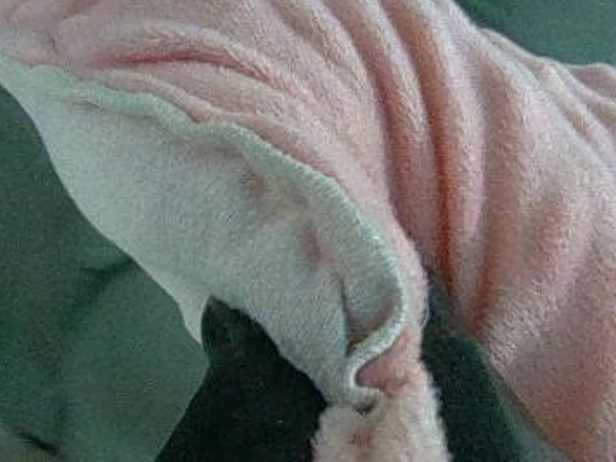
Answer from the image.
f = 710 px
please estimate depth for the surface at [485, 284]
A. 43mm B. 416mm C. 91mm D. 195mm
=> C.
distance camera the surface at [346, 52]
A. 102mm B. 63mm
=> A.
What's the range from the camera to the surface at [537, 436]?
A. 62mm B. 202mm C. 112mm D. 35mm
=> A.
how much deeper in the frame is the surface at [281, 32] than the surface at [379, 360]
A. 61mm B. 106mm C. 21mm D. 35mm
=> D.
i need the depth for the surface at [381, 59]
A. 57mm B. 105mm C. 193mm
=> B.
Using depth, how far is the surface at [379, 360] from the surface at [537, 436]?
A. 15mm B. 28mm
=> A.
